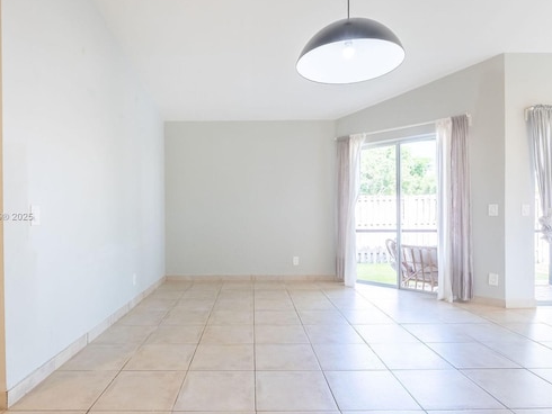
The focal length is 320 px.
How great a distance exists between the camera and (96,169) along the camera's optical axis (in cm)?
280

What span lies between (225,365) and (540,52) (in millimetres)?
4695

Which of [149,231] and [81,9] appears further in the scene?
[149,231]

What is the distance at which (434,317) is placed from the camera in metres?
3.55

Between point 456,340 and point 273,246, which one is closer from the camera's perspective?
point 456,340

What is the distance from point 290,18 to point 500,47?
243cm

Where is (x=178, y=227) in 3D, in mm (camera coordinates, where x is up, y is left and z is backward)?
(-362, 1684, -5319)

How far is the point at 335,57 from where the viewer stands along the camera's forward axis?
196 cm

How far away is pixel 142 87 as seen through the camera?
4.13m

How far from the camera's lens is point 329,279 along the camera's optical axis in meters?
5.47

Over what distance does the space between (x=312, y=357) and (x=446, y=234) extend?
106 inches

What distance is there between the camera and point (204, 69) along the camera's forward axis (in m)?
3.85

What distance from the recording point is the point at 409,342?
2839 mm

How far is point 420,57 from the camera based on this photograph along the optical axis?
12.6ft

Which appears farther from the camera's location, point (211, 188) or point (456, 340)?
point (211, 188)

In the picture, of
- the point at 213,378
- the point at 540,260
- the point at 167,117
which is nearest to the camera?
the point at 213,378

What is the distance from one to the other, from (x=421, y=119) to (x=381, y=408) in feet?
12.4

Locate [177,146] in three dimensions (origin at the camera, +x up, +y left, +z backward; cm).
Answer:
(102, 170, -535)

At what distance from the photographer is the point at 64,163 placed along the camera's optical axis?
2304 mm

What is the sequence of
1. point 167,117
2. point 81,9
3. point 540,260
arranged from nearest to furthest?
point 81,9
point 540,260
point 167,117

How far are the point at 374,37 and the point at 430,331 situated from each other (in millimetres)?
2666

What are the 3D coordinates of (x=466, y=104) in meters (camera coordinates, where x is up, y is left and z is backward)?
(1.25, -2.30, -4.16)

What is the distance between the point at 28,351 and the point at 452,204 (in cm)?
452
